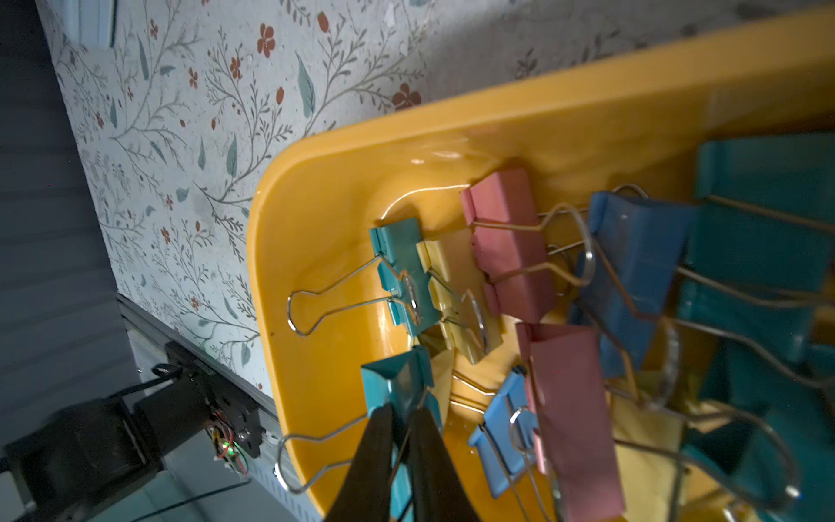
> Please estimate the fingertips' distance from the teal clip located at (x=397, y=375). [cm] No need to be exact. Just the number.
2
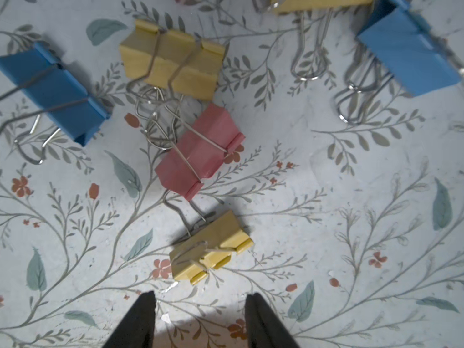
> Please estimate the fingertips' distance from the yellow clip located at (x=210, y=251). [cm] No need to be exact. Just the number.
3
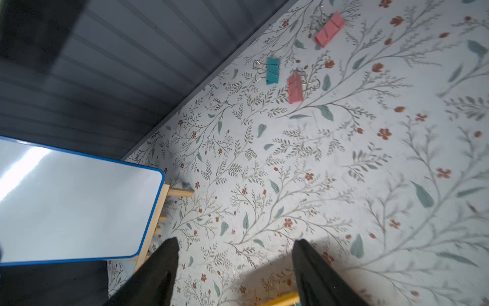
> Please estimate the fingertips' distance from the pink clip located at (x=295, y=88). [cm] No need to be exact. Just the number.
32
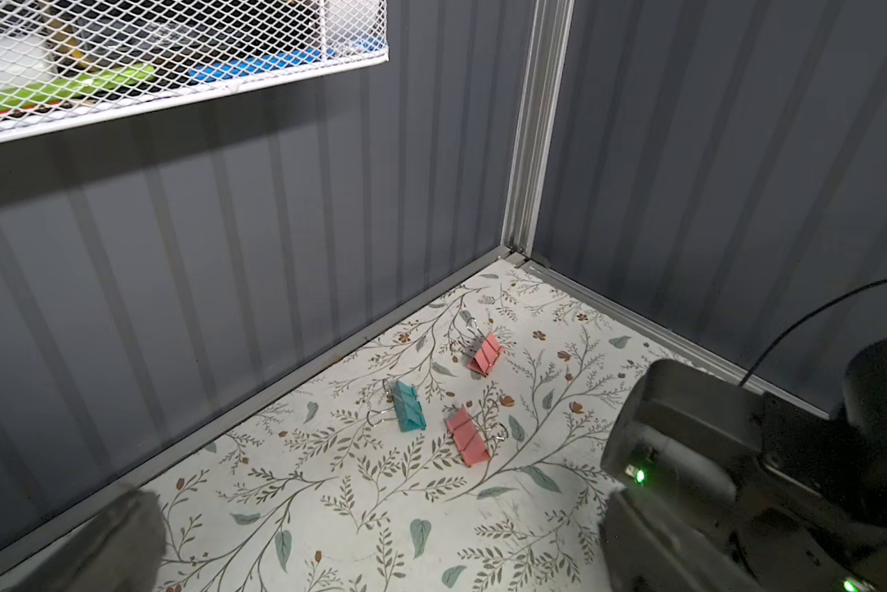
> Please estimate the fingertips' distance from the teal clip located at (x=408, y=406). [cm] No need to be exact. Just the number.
42
